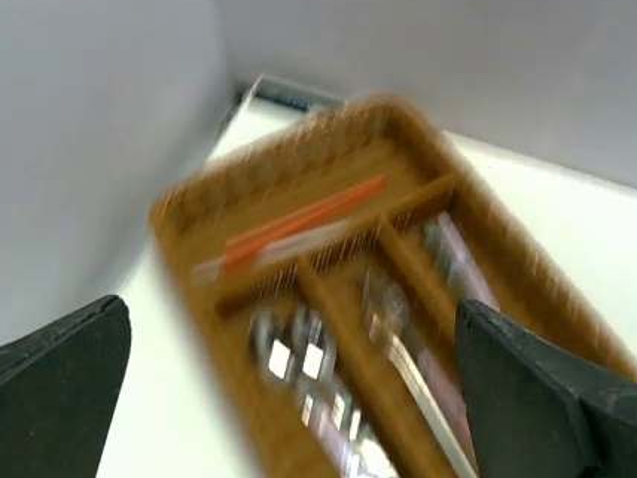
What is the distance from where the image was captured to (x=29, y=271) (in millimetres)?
490

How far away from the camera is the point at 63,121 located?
1.540 feet

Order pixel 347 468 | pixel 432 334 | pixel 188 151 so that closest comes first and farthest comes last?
pixel 347 468 → pixel 432 334 → pixel 188 151

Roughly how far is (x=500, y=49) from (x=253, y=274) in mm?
317

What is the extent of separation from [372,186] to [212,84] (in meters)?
0.237

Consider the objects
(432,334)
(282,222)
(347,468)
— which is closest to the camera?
(347,468)

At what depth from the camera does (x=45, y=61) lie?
16.96 inches

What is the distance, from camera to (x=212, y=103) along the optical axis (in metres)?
0.708

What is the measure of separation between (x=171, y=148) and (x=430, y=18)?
30.5 centimetres

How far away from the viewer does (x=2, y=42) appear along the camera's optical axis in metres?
0.389

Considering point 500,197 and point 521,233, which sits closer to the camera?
point 521,233

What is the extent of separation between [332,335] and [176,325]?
152 millimetres

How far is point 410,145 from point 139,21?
293 mm

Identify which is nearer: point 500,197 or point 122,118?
point 122,118

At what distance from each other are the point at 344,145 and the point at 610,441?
0.573m

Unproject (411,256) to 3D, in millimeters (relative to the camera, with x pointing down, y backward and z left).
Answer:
(16, -526, -83)

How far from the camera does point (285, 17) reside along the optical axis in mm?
628

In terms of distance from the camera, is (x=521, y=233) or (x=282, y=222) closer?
(x=521, y=233)

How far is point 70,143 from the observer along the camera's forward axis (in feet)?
1.599

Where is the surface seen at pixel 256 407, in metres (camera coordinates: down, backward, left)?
(0.132, -0.457, 0.049)

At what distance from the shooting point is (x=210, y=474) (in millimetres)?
484

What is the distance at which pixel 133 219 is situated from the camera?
621 mm

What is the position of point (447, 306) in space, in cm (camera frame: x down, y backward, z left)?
(5.8, -50.6, -11.1)
